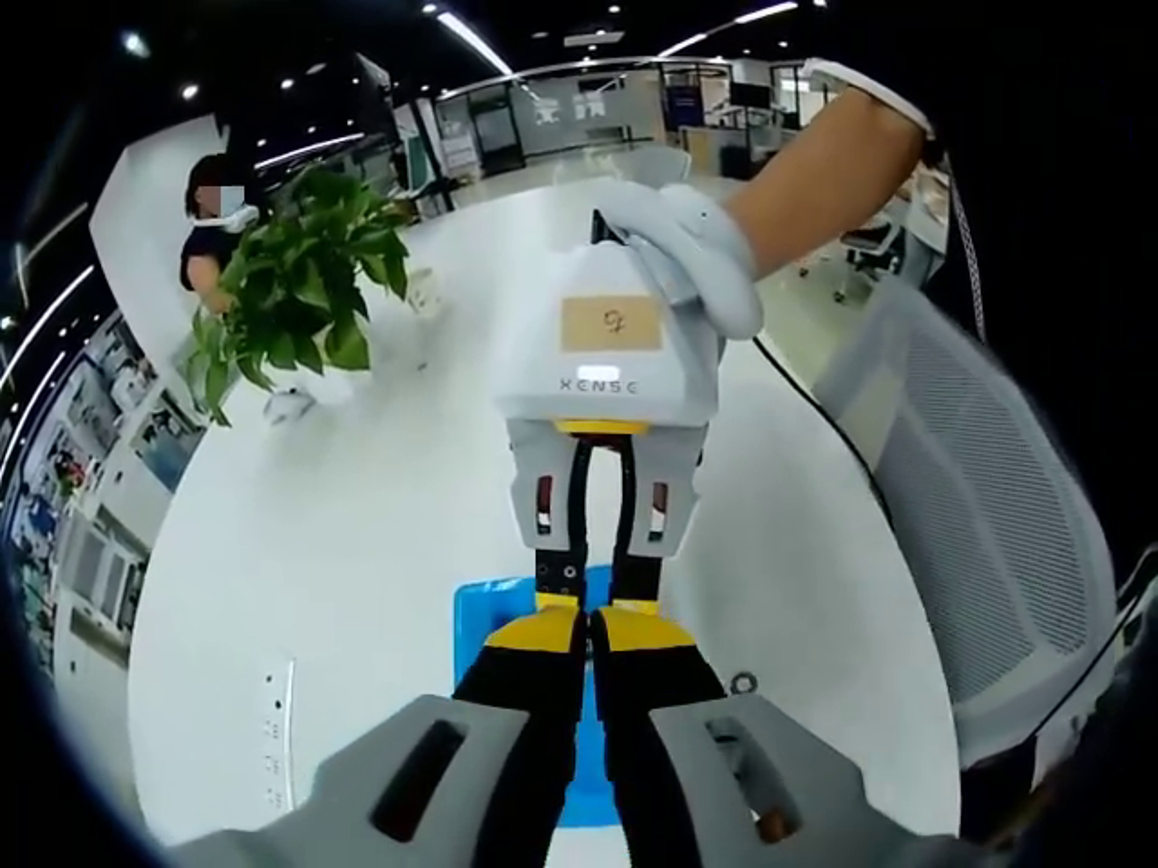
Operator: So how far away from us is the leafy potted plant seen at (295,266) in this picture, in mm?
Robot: 302
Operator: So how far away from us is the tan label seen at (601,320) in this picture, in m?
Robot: 0.093
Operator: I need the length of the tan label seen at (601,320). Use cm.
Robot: 2.5
